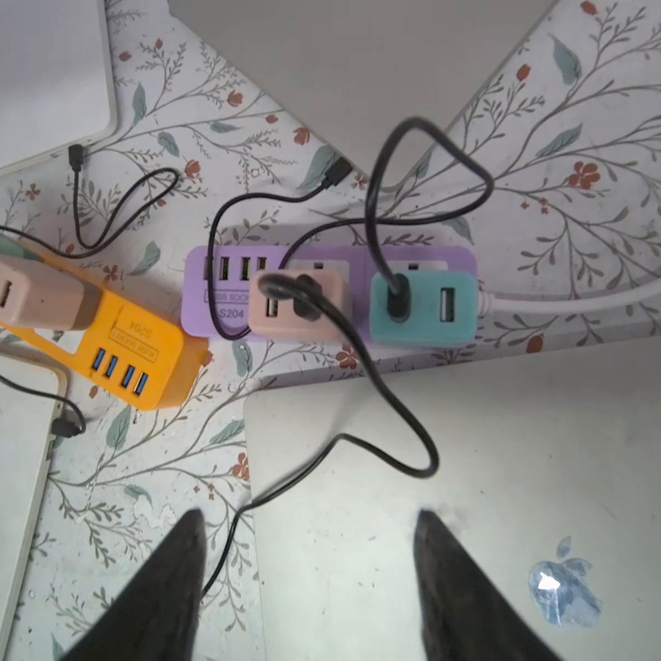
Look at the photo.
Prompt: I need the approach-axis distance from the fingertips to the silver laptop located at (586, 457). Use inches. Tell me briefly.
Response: Roughly 2.9 inches ahead of the tips.

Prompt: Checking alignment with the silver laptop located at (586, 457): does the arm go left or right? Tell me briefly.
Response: Right, I think.

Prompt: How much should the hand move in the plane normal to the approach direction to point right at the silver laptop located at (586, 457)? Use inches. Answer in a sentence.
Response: It's 5.4 inches to the right and 1.9 inches down.

